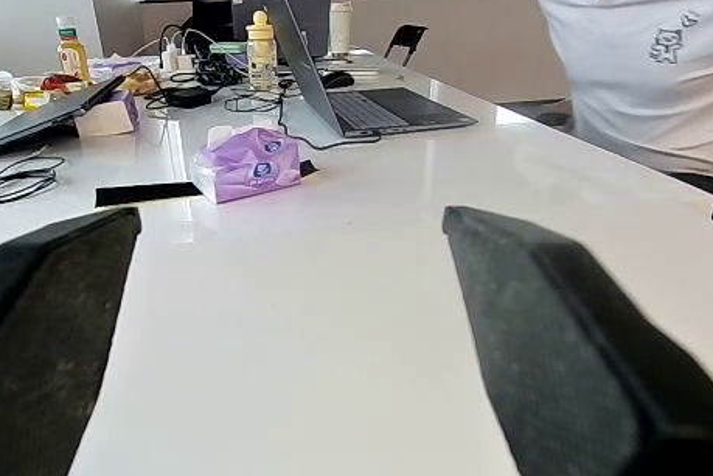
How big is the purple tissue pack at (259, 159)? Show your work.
Actual size ≈ 13.5 cm
Opposite edges: (193, 177), (297, 150)
Size in the image = √((297 − 193)² + (177 − 150)²) = 107 px
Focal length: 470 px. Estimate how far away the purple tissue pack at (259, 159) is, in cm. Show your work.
Distance from the camera = focal length × actual size / size in the image = 470 × 13.5 / 107 = 59.3 cm
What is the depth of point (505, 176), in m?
0.611
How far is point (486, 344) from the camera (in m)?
0.082
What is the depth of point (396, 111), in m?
0.903
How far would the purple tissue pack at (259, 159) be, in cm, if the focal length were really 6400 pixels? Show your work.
Distance from the camera = focal length × actual size / size in the image = 6400 × 13.5 / 107 = 807.5 cm
